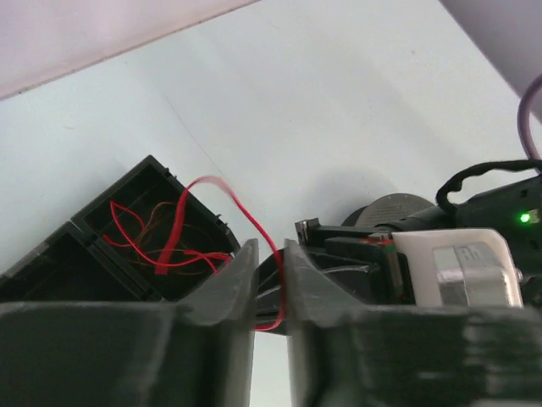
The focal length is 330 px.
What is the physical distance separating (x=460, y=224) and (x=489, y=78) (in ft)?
2.314

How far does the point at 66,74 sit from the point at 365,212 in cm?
49.9

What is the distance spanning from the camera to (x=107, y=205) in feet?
1.338

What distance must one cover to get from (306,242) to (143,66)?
1.480ft

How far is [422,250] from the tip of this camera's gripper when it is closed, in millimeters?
69

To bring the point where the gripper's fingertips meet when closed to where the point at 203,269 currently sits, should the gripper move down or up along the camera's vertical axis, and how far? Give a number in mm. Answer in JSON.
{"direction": "down", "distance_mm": 72}

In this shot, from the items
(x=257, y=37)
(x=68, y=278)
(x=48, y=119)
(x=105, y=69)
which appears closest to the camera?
(x=68, y=278)

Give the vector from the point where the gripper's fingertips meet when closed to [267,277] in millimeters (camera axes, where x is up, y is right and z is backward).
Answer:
(-33, -3, -87)

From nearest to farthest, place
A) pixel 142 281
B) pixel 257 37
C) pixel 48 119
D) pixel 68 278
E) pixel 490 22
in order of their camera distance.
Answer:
pixel 142 281 < pixel 68 278 < pixel 48 119 < pixel 257 37 < pixel 490 22

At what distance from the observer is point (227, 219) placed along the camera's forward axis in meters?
0.501

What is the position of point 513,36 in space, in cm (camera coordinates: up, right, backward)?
(38.5, 54.6, -74.7)

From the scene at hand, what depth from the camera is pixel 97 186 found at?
0.468 m

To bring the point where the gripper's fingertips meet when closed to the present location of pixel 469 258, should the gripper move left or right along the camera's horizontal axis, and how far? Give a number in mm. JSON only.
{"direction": "right", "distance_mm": 81}

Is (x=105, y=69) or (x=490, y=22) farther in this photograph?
(x=490, y=22)

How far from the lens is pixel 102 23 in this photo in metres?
0.471

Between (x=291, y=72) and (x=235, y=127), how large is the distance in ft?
0.531

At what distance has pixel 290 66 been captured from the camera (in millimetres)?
608

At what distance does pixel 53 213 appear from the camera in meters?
0.444

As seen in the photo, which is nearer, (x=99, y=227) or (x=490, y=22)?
(x=99, y=227)

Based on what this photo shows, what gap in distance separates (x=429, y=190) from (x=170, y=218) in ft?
1.508

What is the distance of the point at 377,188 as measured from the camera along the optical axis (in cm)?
58.2

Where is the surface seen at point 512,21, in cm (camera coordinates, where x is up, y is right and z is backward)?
(41.3, 53.5, -73.5)

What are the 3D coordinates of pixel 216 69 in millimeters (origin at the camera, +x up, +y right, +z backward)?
(234, -99, -568)

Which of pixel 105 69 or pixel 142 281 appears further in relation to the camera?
pixel 105 69

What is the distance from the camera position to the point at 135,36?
1.740ft

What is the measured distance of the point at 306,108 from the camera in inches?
23.30

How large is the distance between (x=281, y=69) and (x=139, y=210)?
0.352 m
